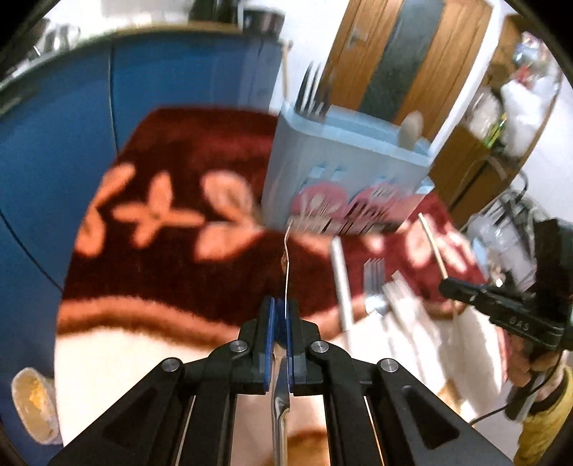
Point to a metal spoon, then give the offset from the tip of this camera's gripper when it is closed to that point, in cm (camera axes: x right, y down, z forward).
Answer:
(287, 265), offset (0.5, -1.8, 5.1)

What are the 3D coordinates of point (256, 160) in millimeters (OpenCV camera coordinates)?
(-34, -113, 279)

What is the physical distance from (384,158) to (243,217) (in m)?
0.15

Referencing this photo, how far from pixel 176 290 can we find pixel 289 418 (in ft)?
0.41

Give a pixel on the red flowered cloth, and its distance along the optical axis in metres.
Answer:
(172, 272), 0.159 metres

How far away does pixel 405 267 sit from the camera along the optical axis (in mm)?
227

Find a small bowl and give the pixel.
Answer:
(32, 405)

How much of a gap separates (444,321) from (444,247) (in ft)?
0.45

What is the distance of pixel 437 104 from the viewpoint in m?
0.94

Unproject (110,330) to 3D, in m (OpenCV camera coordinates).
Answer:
(-0.125, 0.062, 0.117)

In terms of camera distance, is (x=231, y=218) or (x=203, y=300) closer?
(x=203, y=300)

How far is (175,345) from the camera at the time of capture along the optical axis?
0.13 metres

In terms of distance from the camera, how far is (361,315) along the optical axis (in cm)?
17.8

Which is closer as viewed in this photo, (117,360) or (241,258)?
(117,360)

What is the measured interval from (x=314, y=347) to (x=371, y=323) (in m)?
0.12

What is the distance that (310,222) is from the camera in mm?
214

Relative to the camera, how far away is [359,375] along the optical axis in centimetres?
6.9

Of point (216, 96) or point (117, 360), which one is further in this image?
point (216, 96)

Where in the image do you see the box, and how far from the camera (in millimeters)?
[344, 169], 165 millimeters

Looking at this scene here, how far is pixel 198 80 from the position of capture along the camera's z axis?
61.0cm

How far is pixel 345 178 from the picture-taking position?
17.3 centimetres
